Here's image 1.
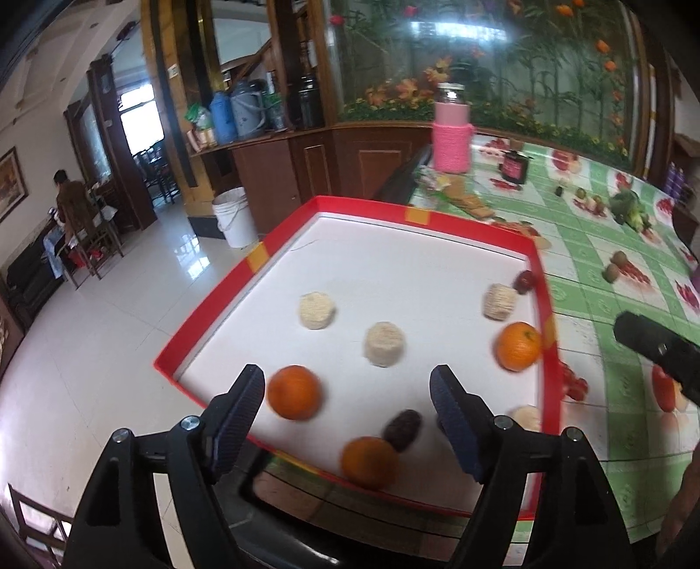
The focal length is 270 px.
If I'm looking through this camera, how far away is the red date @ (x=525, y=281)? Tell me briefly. 20.8 centimetres from the camera.
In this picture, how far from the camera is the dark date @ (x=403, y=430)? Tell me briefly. Close to 13.1 centimetres.
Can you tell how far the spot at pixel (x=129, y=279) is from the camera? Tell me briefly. 178.5 centimetres, roughly.
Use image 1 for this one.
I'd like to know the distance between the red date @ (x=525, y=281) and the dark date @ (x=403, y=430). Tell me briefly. Somewhere around 17.6 centimetres.
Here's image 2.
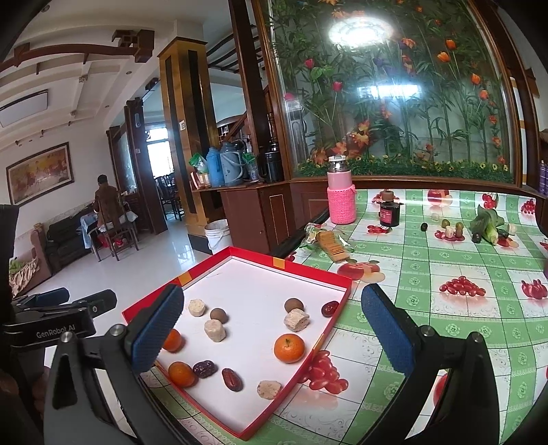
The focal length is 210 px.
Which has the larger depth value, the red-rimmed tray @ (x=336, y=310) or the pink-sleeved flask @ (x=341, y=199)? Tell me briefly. I'd go with the pink-sleeved flask.
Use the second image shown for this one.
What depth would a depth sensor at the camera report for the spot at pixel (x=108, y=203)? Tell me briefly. 231.6 centimetres, roughly.
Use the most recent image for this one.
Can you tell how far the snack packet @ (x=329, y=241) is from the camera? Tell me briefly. I'd estimate 44.1 centimetres.
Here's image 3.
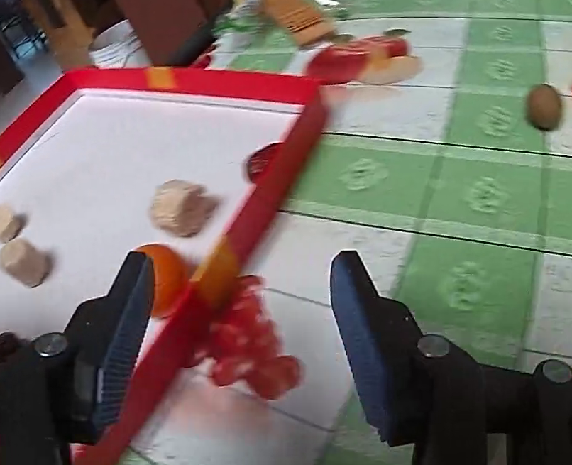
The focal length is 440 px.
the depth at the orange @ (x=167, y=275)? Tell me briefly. Around 18.5 centimetres.
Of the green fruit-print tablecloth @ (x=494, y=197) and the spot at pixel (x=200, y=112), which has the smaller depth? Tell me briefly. Going with the green fruit-print tablecloth @ (x=494, y=197).
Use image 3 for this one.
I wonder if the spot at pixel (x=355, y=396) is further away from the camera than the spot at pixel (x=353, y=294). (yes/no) yes
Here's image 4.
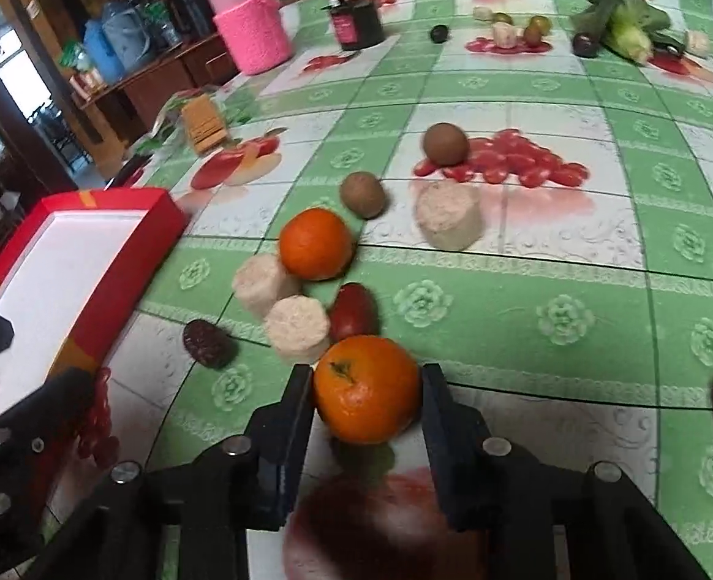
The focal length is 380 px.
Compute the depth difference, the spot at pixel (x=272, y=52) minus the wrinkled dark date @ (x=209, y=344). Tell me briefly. 24.8 centimetres farther.
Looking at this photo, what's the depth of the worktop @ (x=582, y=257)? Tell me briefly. Roughly 13.9 centimetres.
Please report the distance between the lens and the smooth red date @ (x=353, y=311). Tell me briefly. It's 14.2 centimetres away.
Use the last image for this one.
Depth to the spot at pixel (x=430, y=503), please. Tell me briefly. Close to 10.3 centimetres.
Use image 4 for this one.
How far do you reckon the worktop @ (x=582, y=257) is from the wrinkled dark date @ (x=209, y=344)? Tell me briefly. Close to 16.3 centimetres.
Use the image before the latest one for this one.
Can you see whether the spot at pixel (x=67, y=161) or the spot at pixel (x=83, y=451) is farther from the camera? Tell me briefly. The spot at pixel (x=67, y=161) is further.
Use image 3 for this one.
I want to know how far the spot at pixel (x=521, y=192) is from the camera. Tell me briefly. Approximately 18.7 centimetres.
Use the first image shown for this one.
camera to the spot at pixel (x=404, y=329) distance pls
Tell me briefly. Around 19.7 centimetres.
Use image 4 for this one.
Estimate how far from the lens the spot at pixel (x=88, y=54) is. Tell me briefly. 116.0 centimetres, roughly.
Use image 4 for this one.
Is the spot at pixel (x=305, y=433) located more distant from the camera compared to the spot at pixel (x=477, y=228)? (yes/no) no
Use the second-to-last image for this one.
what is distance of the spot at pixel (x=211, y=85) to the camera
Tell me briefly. Somewhere near 28.7 centimetres.
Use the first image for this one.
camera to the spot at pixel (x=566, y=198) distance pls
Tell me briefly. It's roughly 38.0 centimetres from the lens.
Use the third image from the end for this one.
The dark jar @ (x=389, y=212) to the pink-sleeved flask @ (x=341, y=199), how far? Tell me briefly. My estimate is 13.7 centimetres.
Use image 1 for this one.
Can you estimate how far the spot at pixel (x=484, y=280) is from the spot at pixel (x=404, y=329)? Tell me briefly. Approximately 10.0 centimetres.
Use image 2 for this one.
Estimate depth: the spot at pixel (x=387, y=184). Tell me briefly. Depth: 115.1 centimetres.
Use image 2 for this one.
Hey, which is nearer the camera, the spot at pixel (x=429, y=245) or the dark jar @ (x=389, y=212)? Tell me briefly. The spot at pixel (x=429, y=245).
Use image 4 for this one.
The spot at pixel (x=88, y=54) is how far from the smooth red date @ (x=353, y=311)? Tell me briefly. Around 195.1 centimetres, point to point.
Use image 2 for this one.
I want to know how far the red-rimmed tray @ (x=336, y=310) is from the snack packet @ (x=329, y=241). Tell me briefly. It comes to 21.9 centimetres.
